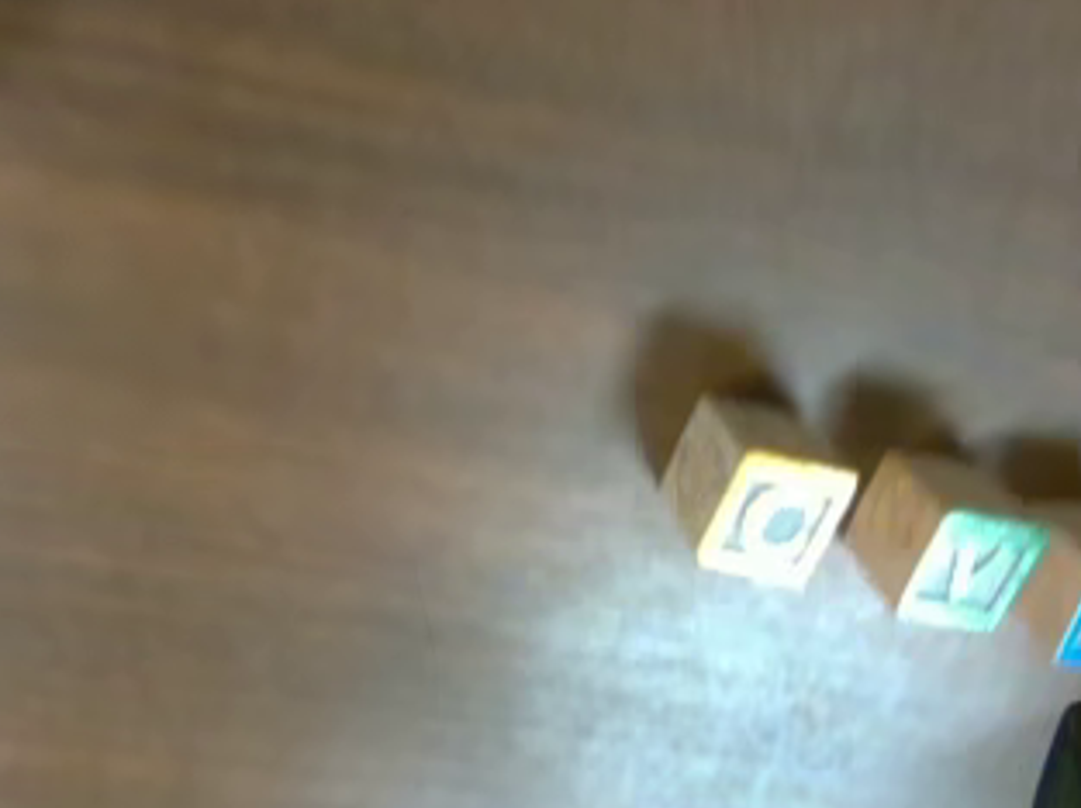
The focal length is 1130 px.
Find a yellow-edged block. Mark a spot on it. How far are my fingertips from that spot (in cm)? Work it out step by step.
Where the fingertips would meet: at (404, 795), depth ≈ 9.5 cm
Yellow-edged block: at (754, 485), depth ≈ 25.5 cm
Ahead = object depth - fingertip depth = 25.5 - 9.5 = 16.0 cm
Right of the fingertips ≈ 7.8 cm
Down from the fingertips ≈ -1.4 cm
Total distance = √(ahead² + right² + down²) = √(16.0² + 7.8² + (-1.4)²) = 17.9 cm
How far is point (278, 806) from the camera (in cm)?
32.3
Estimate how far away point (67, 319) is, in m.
0.255
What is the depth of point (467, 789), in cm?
32.8
